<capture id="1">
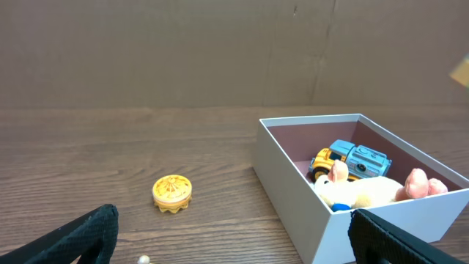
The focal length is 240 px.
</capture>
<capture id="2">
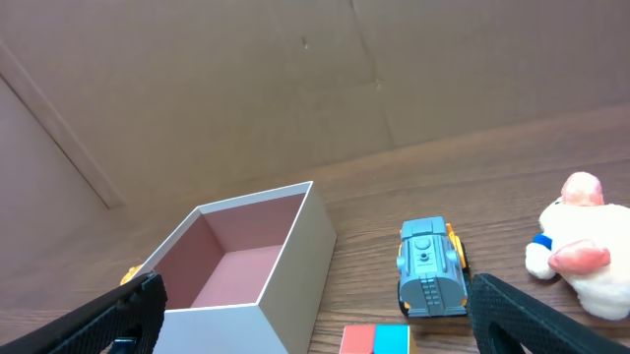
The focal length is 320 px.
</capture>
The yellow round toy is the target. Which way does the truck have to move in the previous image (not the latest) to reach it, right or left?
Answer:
left
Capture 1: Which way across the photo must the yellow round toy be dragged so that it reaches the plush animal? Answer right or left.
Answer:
right
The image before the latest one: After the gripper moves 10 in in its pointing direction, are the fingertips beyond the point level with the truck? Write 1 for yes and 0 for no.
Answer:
1
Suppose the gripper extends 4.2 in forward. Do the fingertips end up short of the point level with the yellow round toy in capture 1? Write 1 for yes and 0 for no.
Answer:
1
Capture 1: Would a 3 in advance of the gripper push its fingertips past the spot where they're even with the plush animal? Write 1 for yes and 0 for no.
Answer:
0
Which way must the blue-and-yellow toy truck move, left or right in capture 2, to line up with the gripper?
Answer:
left
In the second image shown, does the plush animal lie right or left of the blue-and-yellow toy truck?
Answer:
right
